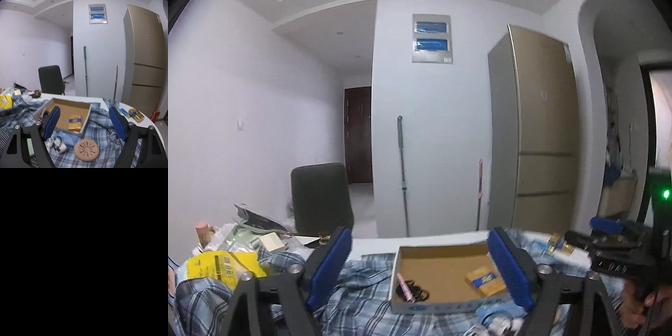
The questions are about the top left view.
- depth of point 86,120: 286 millimetres
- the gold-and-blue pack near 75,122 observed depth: 299 millimetres
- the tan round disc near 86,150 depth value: 180 millimetres
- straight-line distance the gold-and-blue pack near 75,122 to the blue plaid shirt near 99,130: 107 millimetres
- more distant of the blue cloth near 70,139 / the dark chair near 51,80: the dark chair
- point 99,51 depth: 1282 millimetres
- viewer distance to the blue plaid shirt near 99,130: 275 millimetres
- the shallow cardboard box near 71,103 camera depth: 425 millimetres
